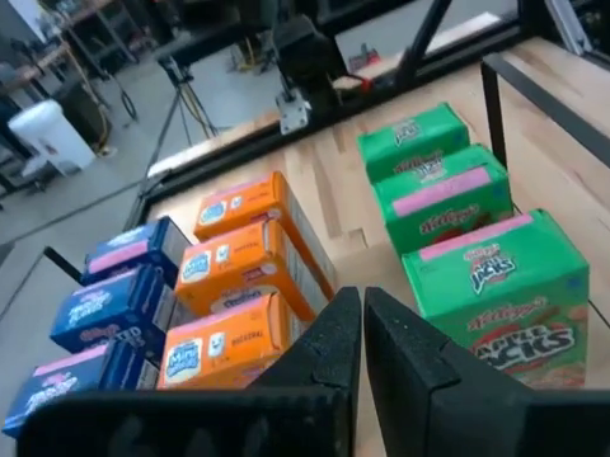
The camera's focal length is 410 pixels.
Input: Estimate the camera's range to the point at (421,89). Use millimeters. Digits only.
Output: 678
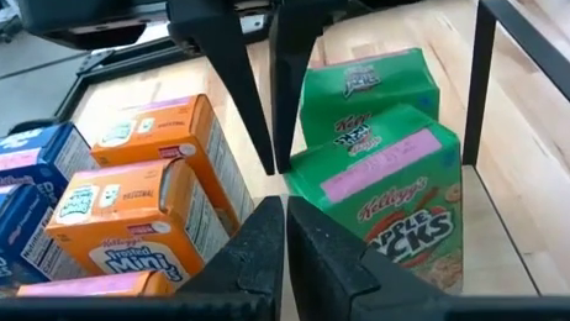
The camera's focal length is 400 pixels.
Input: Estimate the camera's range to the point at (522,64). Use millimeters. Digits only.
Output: 458
